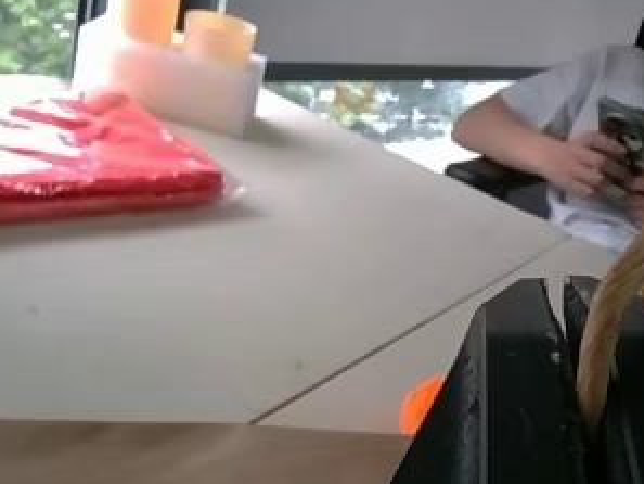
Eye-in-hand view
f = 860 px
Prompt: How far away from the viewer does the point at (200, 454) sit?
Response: 36.7 cm

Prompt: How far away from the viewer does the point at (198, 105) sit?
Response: 75.7 cm

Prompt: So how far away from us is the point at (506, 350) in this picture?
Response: 7.2 cm

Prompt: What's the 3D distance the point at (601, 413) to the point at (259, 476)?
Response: 31.1 cm

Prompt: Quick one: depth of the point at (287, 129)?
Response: 85.3 cm

